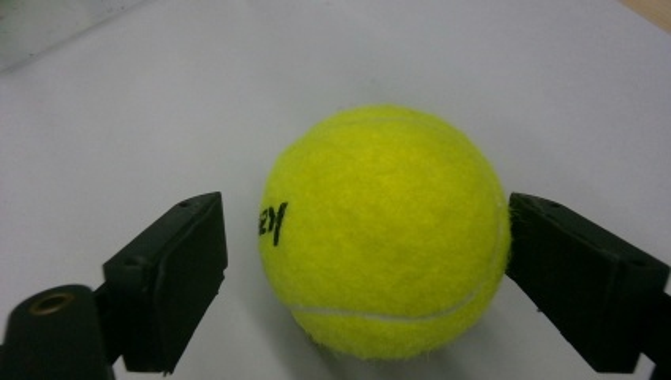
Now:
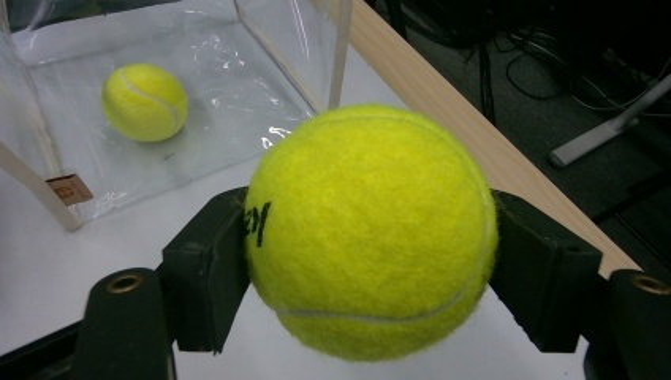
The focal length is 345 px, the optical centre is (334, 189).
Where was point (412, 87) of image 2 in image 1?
out of view
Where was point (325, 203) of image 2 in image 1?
moved
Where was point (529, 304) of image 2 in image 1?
on the gripper
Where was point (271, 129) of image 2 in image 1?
out of view
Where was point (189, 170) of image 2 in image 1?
[32, 40]
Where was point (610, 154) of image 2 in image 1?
out of view
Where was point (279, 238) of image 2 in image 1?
moved
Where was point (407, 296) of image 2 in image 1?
moved
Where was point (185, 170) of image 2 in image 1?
[26, 41]
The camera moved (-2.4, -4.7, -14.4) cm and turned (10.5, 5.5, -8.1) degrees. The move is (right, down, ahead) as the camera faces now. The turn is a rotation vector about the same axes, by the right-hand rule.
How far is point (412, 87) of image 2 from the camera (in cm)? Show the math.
In image 1: out of view, so can't triangulate
Depth by eye ≈ 43.5 cm
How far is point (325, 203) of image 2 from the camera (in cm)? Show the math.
In image 1: it moved, so can't triangulate
Depth by eye ≈ 7.3 cm
